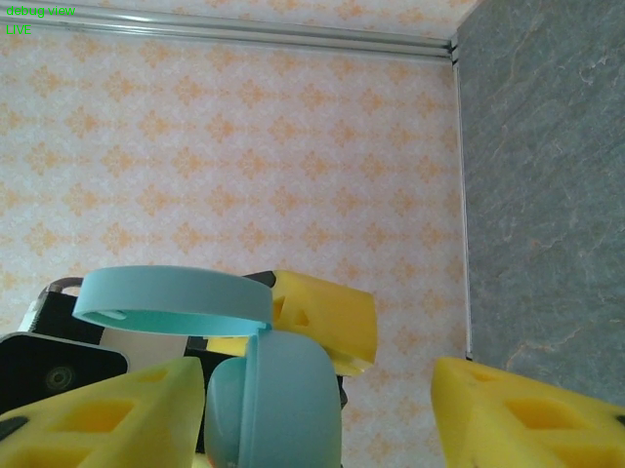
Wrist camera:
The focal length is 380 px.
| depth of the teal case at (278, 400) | 0.063 m |
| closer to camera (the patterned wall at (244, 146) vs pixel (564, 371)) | pixel (564, 371) |
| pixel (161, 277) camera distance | 0.068 m |
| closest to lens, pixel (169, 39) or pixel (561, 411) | pixel (561, 411) |
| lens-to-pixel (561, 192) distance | 0.509 m |
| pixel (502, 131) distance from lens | 0.623 m |
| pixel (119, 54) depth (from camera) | 0.715 m |
